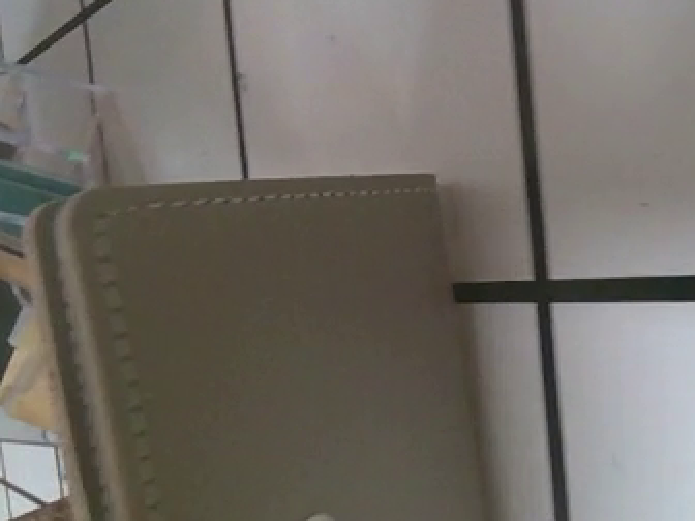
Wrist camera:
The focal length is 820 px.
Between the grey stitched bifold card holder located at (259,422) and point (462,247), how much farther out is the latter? About 3.7 cm
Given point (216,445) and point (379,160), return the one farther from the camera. Point (379,160)
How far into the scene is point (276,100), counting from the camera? About 20.7 cm
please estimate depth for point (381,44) About 17.2 cm
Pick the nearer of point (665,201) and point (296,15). Point (665,201)
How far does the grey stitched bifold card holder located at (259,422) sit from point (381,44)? About 8.8 cm
